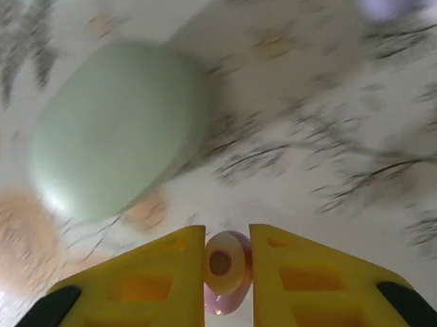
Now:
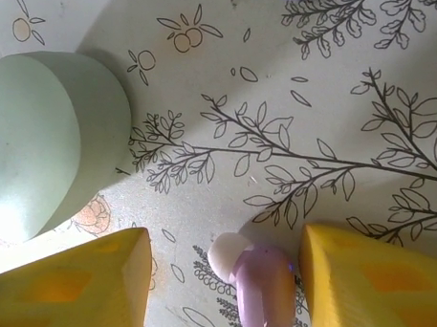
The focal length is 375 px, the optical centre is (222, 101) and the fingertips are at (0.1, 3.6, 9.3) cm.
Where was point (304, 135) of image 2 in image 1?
[372, 134]
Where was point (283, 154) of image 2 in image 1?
[352, 150]
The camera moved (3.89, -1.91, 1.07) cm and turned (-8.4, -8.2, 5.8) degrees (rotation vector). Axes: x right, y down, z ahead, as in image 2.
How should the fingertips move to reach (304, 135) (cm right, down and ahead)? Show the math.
Match in image 1: (372, 134)
Lens distortion: small
Without the rotation = (372, 134) rotated by (8.4, 8.2, -5.8) degrees = (439, 60)
Disparity in x = 439 - 304 = 135 px
Pixels from centre = 439 - 222 = 217 px
Depth = (focal length × move right - pixels from centre × move ahead) / disparity = (375 × 3.89 - 217 × 1.07) / 135 = (1458.75 - 232.19) / 135 = 1226.56 / 135 = 9.1 cm
Right of the camera = (x - centre x) × depth / focal length = (304 - 222) × 9.1 / 375 = 2.0 cm
Down from the camera = (y - centre y) × depth / focal length = (135 - 101) × 9.1 / 375 = 0.8 cm
From the fingertips = (right, down, depth) - fingertips = (2.0, 0.8, 9.1) - (0.1, 3.6, 9.3) = (1.9, -2.8, -0.2) cm
Is that point where the fingertips would close? no
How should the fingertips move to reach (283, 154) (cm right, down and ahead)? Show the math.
Match in image 1: (352, 150)
Lens distortion: small
Without the rotation = (352, 150) rotated by (8.4, 8.2, -5.8) degrees = (416, 79)
Disparity in x = 416 - 283 = 133 px
Pixels from centre = 416 - 222 = 194 px
Depth = (focal length × move right - pixels from centre × move ahead) / disparity = (375 × 3.89 - 194 × 1.07) / 133 = (1458.75 - 207.58) / 133 = 1251.17 / 133 = 9.4 cm
Right of the camera = (x - centre x) × depth / focal length = (283 - 222) × 9.4 / 375 = 1.5 cm
Down from the camera = (y - centre y) × depth / focal length = (154 - 101) × 9.4 / 375 = 1.3 cm
From the fingertips = (right, down, depth) - fingertips = (1.5, 1.3, 9.4) - (0.1, 3.6, 9.3) = (1.4, -2.3, 0.1) cm
Is that point where the fingertips would close? no
